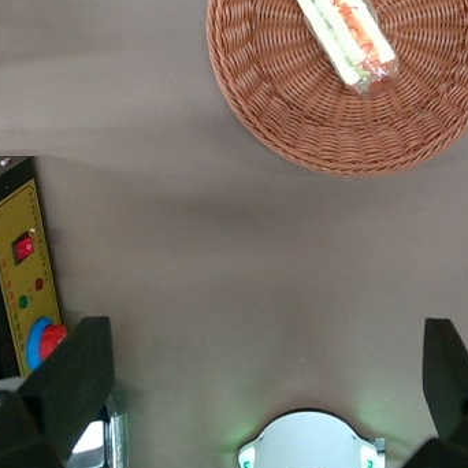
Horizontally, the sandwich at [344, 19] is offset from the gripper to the right.
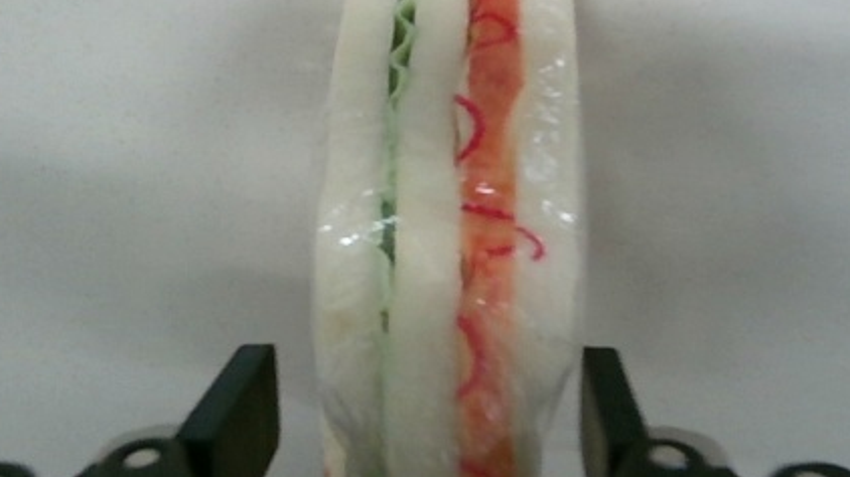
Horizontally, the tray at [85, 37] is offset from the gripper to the left.
